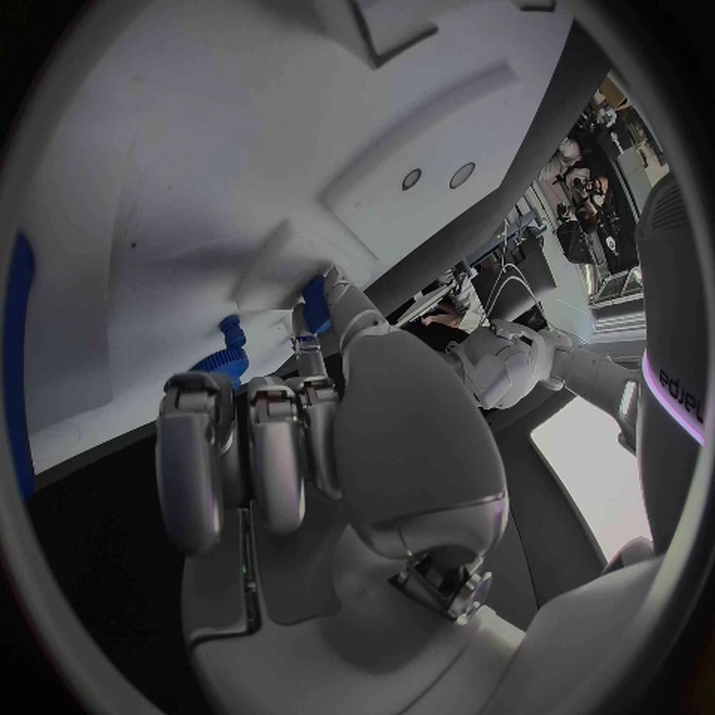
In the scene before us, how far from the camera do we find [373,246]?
0.464 ft

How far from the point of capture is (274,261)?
9.0 centimetres

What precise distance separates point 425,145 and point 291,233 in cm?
7.2

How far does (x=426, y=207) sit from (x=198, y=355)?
19.0 cm

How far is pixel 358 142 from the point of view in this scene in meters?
0.063

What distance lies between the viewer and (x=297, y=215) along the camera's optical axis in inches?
3.18

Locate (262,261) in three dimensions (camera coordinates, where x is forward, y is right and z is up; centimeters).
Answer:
(8.9, -4.3, 3.8)

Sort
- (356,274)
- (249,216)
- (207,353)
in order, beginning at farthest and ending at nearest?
(356,274), (207,353), (249,216)

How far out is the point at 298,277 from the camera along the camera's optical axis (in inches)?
4.63

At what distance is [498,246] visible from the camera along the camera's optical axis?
3.382 feet

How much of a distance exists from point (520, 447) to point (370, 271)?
8.450 feet

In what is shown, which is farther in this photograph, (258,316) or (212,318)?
(258,316)

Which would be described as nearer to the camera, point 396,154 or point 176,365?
point 396,154

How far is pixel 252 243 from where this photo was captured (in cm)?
7.9

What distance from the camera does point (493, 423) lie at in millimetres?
2414

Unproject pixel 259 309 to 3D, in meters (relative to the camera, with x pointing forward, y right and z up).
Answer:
(0.116, -0.057, 0.024)

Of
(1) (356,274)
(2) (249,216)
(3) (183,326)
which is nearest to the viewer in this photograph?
(2) (249,216)

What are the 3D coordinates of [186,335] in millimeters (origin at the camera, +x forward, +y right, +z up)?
(95, -98, 10)

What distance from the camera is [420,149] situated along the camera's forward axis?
0.072m

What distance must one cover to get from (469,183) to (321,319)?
0.150 metres

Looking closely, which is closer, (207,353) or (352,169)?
(352,169)

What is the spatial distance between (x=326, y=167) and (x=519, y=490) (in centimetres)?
228.6

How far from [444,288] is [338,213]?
5.003 ft
